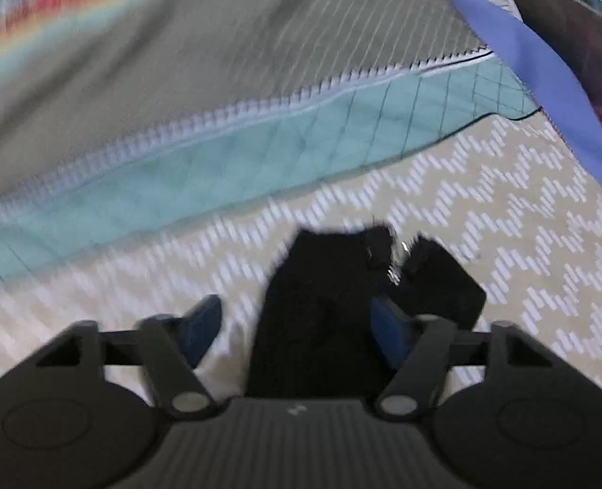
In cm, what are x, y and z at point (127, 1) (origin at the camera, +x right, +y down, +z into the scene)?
(-24.9, -34.2, 36.3)

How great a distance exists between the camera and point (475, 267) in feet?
0.716

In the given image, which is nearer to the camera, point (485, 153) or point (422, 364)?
point (422, 364)

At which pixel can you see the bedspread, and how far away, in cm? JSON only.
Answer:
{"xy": [514, 217], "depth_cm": 23.7}

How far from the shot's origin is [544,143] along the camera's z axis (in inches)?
10.84

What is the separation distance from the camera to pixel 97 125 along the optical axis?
29.1cm

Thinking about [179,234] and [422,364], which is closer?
[422,364]

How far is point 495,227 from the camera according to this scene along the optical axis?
234mm

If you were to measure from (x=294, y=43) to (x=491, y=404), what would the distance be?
1.177 feet

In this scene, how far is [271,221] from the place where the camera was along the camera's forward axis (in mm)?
260

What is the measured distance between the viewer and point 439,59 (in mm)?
316

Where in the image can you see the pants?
(331, 293)

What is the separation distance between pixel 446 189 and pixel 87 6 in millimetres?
573

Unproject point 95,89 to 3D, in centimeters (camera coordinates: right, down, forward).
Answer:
(-21.9, -16.1, 29.8)

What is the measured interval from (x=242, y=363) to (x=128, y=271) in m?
0.119

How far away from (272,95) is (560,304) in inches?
11.87

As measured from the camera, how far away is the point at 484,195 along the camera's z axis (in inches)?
9.86

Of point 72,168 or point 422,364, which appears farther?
point 72,168

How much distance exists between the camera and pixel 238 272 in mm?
236
